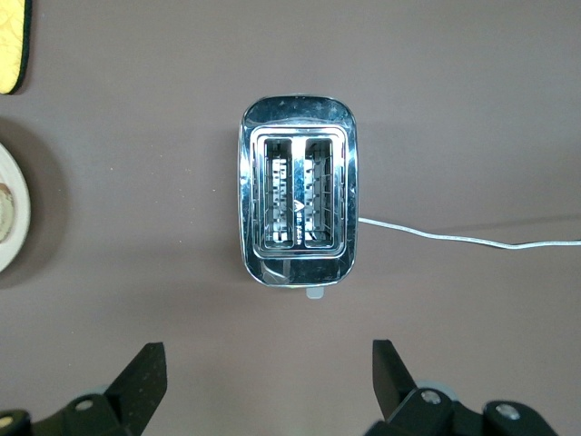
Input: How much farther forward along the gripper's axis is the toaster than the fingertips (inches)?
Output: 11.5 in
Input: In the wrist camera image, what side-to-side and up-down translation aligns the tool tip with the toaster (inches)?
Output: 0.8 in right, 2.4 in up
